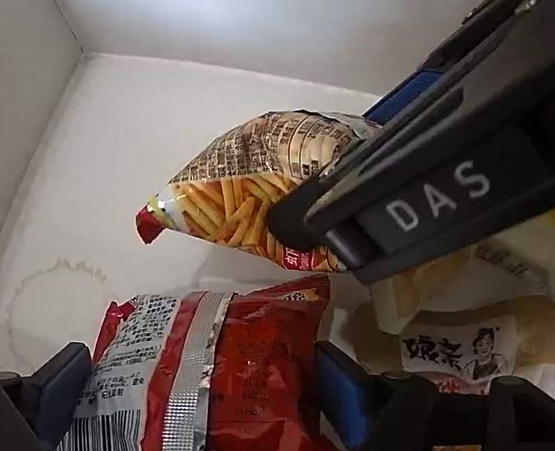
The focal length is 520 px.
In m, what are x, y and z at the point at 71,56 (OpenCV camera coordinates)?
(-0.107, -0.091, 0.246)

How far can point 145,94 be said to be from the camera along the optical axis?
0.23m

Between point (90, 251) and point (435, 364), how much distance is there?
145 millimetres

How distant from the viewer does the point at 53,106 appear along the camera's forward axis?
0.778 ft

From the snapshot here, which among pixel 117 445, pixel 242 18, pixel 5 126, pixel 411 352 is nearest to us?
pixel 117 445

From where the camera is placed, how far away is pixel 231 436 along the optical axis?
0.380ft

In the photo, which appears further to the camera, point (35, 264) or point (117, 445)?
point (35, 264)

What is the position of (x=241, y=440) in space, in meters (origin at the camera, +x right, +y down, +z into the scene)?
(-0.008, 0.052, 0.116)

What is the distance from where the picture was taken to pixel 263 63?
23.9cm

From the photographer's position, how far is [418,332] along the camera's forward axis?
18.7cm

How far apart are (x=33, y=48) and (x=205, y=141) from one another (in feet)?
0.32

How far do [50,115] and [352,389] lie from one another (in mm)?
203

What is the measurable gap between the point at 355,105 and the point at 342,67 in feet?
0.07

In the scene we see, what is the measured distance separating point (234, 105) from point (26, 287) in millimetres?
123

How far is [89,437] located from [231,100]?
0.529 feet

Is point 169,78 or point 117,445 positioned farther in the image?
point 169,78

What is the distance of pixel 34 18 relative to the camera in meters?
0.21

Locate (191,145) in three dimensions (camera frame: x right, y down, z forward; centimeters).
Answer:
(-3.7, -3.5, 22.1)

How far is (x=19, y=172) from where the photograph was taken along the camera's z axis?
8.72 inches

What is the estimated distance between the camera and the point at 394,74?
23.6 cm

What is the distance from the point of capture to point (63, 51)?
24.0cm

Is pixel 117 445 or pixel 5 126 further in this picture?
pixel 5 126

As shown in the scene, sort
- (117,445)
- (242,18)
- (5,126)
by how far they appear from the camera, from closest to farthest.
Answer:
(117,445), (5,126), (242,18)
